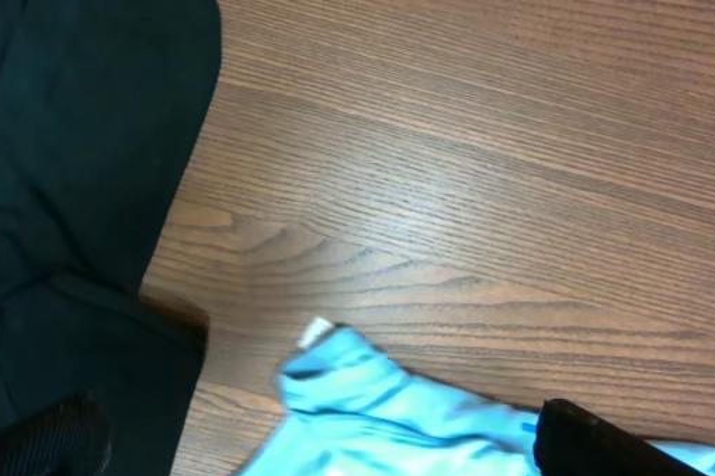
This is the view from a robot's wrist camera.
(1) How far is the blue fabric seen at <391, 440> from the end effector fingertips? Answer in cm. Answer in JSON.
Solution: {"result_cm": 27.4}
